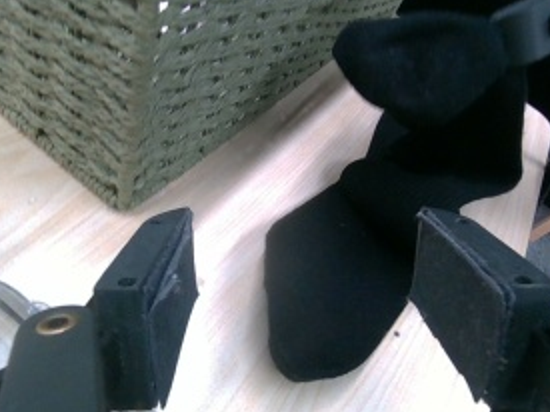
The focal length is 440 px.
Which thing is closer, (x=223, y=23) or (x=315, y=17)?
(x=223, y=23)

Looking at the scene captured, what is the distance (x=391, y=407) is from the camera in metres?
0.199

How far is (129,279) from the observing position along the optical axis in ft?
0.235

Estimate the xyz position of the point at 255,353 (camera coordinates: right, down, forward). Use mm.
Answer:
(-9, 65, 191)

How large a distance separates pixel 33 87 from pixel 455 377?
9.62 inches

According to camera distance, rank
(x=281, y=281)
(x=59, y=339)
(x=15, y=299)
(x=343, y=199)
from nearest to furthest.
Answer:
(x=59, y=339) < (x=15, y=299) < (x=281, y=281) < (x=343, y=199)

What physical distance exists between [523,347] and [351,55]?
0.483ft

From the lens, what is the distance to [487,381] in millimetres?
73

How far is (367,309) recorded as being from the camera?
0.703ft

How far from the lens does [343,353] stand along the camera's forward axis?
0.191 metres

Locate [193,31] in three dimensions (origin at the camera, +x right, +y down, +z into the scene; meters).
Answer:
(-0.030, -0.064, 0.159)

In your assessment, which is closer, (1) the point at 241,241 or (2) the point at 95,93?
(2) the point at 95,93

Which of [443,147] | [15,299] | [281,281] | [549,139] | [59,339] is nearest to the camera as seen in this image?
[59,339]

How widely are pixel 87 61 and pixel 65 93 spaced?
0.026 m

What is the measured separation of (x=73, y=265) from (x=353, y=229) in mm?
146

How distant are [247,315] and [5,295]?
0.100m

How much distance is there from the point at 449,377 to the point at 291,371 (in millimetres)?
93

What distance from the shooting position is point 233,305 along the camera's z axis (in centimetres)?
20.1

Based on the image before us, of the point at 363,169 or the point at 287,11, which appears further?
the point at 363,169

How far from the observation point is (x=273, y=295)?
7.92 inches

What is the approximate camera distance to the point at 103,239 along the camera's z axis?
0.647ft

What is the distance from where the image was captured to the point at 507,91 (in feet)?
0.809

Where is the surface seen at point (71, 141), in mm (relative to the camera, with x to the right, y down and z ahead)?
(-93, -29, 194)
